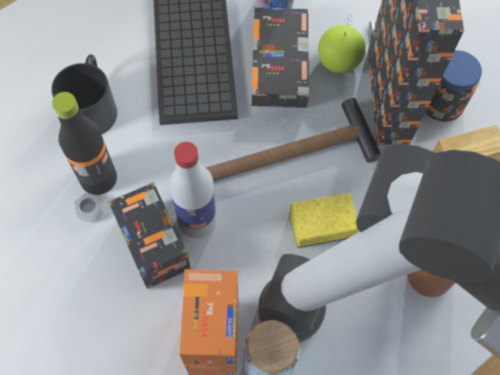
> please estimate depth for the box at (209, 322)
83.1 centimetres.
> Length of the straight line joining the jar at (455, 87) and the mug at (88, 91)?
59.7 centimetres.
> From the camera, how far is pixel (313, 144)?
108.7 centimetres.
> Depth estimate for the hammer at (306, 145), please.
108.6 centimetres.
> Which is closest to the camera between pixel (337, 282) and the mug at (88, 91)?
Pixel (337, 282).
